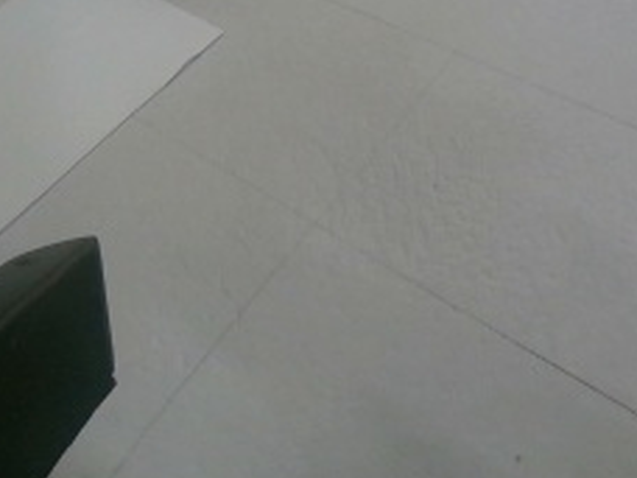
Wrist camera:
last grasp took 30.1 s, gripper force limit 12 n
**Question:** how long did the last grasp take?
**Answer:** 30.1 s

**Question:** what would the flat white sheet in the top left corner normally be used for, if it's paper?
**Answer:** writing or printing on

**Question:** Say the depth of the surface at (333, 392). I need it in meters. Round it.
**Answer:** around 0.18 metres

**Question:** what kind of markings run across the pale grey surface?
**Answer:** thin, faint straight lines cross it, like seams between tiles.

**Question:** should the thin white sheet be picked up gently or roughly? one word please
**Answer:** gently

